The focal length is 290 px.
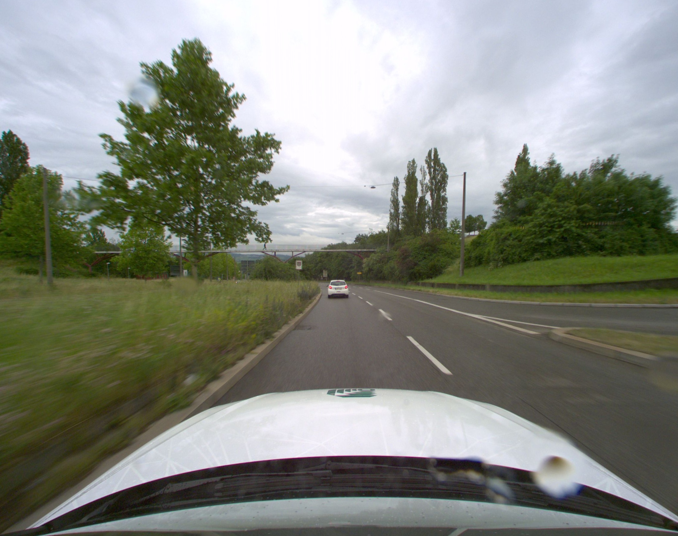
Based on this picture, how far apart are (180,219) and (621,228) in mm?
28686

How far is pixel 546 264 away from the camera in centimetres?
2035

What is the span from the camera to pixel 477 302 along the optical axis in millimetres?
16884

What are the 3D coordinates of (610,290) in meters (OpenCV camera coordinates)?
(13.67, 1.12, 14.37)

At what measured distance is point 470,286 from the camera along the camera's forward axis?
23493 millimetres

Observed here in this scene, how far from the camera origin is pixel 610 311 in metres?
11.2

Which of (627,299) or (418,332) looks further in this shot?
(627,299)

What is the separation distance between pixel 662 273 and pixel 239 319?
65.3ft

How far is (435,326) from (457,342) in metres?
2.25

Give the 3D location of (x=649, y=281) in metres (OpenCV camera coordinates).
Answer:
(14.92, 0.63, 13.70)

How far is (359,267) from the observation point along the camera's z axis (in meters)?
77.9

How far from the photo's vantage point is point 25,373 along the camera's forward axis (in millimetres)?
2483

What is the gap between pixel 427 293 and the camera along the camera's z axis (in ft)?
88.4

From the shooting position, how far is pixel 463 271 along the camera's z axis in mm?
29569

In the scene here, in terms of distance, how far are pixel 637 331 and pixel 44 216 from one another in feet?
125

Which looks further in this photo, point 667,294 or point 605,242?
point 605,242

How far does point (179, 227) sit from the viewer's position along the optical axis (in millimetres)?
13594

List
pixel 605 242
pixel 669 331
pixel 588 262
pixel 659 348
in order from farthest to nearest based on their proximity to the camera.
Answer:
pixel 605 242
pixel 588 262
pixel 669 331
pixel 659 348

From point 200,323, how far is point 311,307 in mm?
9541

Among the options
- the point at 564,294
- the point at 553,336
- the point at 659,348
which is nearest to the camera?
the point at 659,348

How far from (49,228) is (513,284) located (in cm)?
3872

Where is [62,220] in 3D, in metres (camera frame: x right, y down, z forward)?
(-28.59, -4.82, 31.32)

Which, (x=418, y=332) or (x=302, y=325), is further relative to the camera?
(x=302, y=325)
